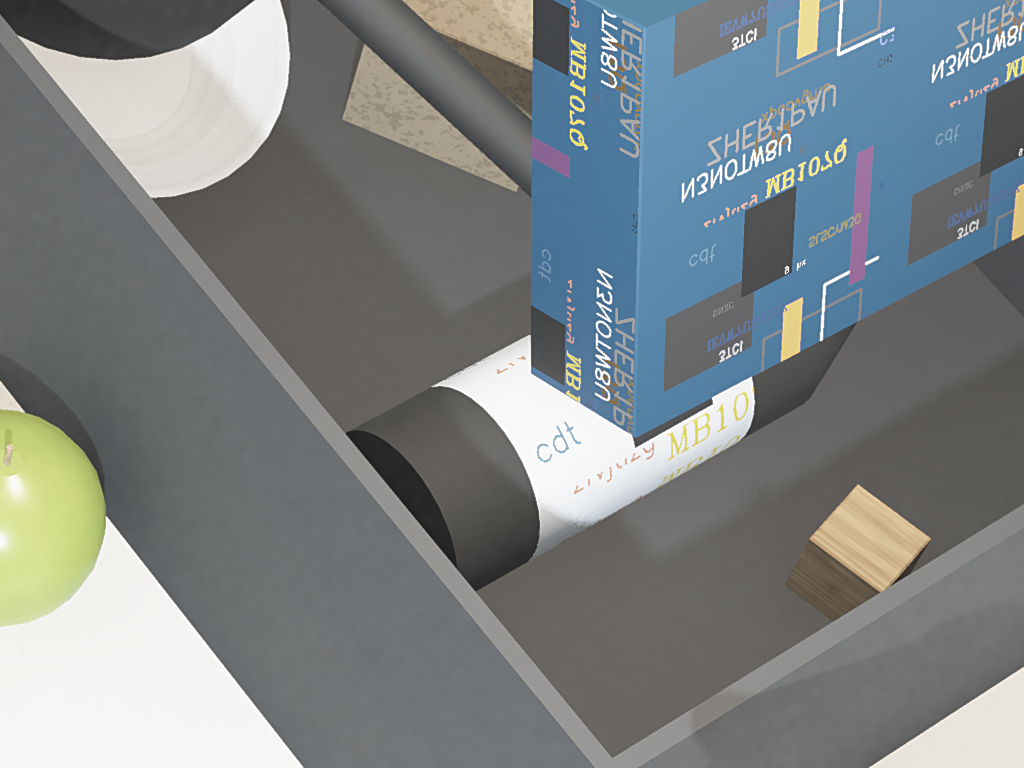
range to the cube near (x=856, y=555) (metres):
1.40
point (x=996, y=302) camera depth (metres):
1.53
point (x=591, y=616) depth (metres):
1.40
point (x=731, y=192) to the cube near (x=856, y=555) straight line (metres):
0.18
